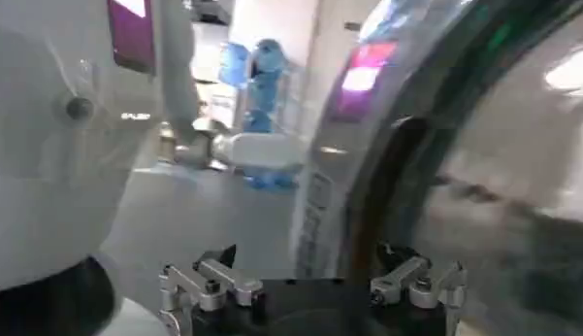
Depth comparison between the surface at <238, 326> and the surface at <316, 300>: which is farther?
the surface at <316, 300>
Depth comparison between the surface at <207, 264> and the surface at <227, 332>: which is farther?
the surface at <207, 264>
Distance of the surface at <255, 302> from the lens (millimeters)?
130 millimeters
